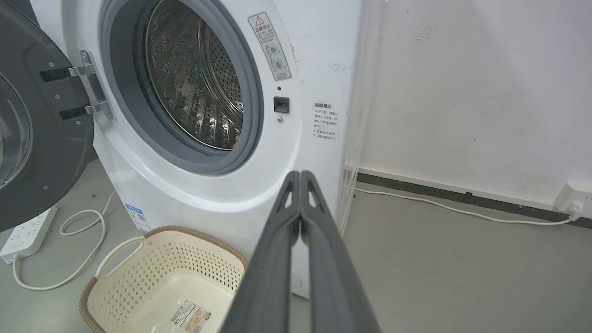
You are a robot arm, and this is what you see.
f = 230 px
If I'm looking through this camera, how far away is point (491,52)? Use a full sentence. From where the picture was taken, point (491,52) is about 57.0 centimetres away.
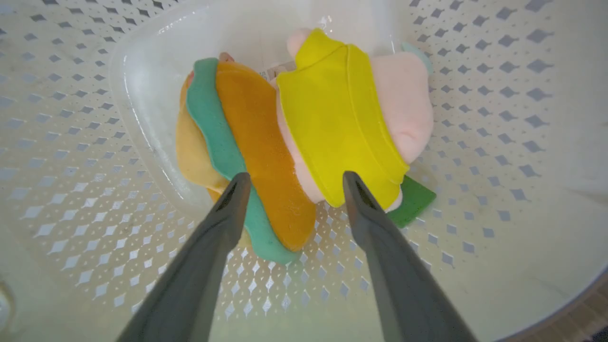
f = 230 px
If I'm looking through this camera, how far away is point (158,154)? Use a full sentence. From where the picture was taken, point (158,154) is about 22.5 centimetres away.
